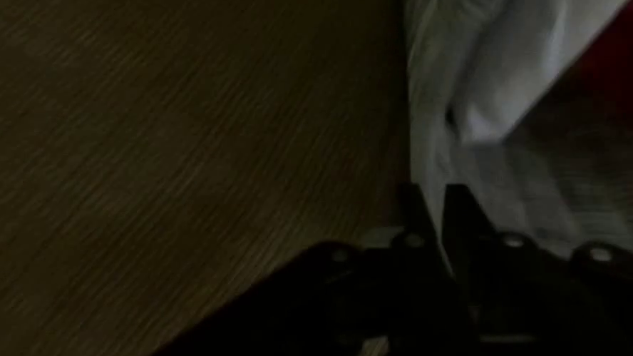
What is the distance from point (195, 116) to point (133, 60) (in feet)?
0.135

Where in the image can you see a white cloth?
[559, 35]

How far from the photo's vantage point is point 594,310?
0.094 metres

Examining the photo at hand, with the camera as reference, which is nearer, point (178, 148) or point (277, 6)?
point (178, 148)

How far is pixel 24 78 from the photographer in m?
0.231

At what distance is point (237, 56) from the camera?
274mm

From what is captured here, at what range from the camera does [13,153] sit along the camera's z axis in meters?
0.215

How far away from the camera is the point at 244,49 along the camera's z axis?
0.278m

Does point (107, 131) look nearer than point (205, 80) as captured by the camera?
Yes

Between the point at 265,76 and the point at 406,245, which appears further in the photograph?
the point at 265,76

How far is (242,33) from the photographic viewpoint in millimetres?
284

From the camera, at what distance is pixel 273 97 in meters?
0.268

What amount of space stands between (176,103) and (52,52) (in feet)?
0.194

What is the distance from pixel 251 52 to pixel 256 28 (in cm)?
2.0

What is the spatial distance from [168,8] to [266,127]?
0.277 feet

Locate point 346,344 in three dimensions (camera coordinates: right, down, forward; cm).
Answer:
(0.7, 3.9, 12.3)

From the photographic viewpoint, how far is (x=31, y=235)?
0.200 meters

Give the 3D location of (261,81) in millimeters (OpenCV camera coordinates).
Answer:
(-28, -50, 271)
